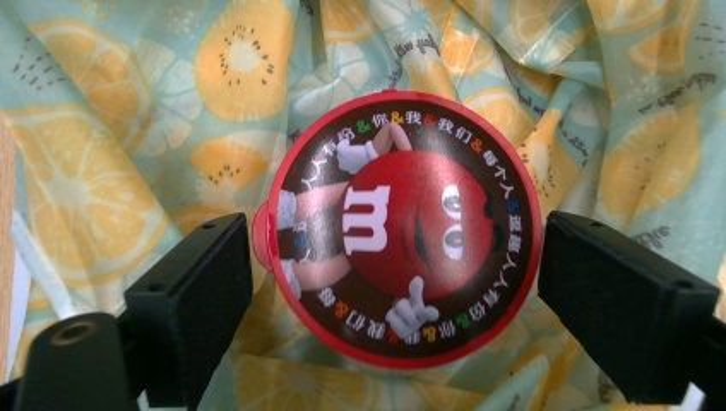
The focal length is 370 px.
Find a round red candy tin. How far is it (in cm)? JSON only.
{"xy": [396, 233], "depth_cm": 8.1}
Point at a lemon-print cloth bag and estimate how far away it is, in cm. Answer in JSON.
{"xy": [165, 93], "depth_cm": 14.1}
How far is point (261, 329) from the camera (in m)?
0.132
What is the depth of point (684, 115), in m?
0.118
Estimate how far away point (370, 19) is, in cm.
15.5
